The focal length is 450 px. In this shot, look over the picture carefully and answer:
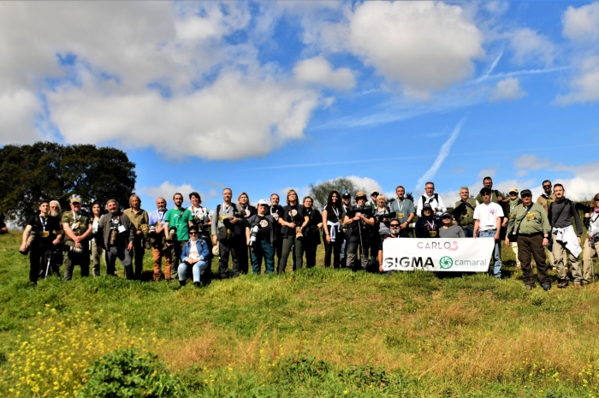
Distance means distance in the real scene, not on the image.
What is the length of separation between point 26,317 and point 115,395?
5.30 m

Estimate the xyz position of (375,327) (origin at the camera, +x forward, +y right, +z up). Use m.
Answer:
(8.18, 1.39, -2.35)

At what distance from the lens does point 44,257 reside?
10750 mm

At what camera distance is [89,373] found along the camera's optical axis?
5125mm

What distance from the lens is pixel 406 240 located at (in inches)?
445

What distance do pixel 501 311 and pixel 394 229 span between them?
3427 mm

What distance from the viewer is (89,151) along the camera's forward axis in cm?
4322

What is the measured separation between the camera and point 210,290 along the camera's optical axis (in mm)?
10258

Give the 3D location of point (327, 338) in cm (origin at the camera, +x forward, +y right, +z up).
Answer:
(739, 46, -231)

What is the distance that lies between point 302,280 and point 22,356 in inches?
219

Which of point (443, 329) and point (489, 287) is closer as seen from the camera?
point (443, 329)

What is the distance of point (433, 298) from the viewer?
31.6 ft

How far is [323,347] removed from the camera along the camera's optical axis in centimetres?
684

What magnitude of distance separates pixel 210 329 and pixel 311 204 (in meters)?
4.80

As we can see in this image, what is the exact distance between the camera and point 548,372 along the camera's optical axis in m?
5.86

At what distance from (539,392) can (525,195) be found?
6.24 metres

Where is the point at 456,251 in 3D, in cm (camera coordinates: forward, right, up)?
(1116, 393, -131)

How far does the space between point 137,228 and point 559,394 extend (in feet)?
32.0

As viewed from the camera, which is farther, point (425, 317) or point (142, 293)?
point (142, 293)

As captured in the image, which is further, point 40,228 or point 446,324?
point 40,228

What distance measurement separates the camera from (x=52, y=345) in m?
6.82
